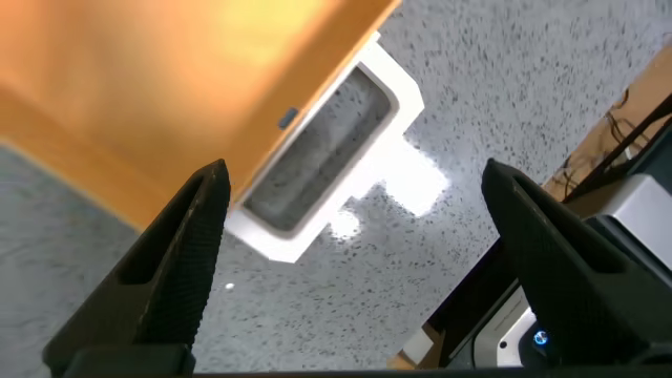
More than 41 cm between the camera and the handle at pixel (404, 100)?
Nope
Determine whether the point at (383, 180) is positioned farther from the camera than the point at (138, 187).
Yep
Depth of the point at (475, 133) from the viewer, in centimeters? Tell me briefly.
The point at (475, 133) is at a depth of 26 cm.
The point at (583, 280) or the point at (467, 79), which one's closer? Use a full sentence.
The nearer to the camera, of the point at (467, 79) and the point at (583, 280), is the point at (583, 280).
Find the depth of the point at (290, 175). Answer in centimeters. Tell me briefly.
The point at (290, 175) is at a depth of 24 cm.
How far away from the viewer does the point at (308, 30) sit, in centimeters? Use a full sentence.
In camera coordinates, the point at (308, 30) has a depth of 23 cm.
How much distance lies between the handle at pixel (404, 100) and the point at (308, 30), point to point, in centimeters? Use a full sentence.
Taking depth into account, the handle at pixel (404, 100) and the point at (308, 30) are 8 cm apart.
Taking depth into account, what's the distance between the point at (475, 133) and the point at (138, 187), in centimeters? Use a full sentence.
Going straight from the point at (475, 133) to the point at (138, 187) covers 24 cm.
